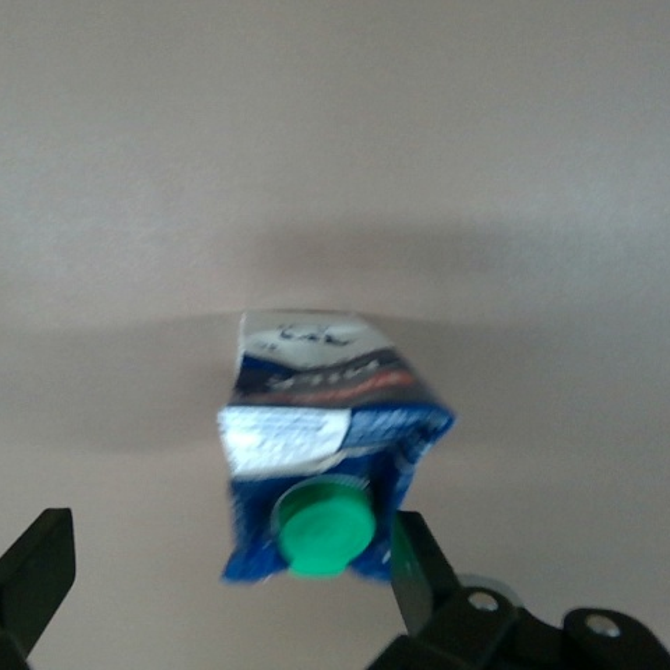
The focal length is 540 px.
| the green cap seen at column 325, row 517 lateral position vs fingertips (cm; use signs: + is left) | -2.8 |
